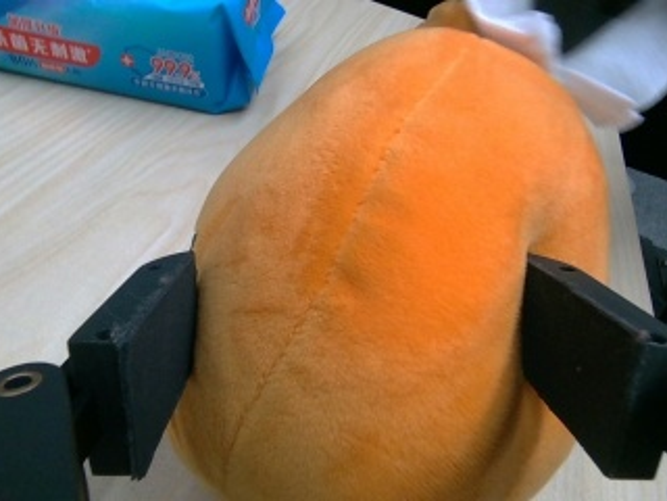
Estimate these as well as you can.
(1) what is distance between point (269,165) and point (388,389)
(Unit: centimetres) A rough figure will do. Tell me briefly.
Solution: The distance separating point (269,165) and point (388,389) is roughly 5 centimetres.
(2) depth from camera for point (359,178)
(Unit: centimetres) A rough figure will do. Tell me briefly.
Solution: The picture puts point (359,178) at a depth of 8 centimetres.
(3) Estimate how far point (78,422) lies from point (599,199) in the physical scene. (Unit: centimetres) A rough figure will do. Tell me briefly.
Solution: Point (599,199) and point (78,422) are 11 centimetres apart.
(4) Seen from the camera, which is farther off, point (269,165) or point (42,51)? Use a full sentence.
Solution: Of point (269,165) and point (42,51), the camera is farther from point (42,51).
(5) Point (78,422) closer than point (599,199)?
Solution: Yes
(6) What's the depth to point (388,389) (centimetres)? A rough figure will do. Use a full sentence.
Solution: The distance from the camera to point (388,389) comes out to 8 centimetres.
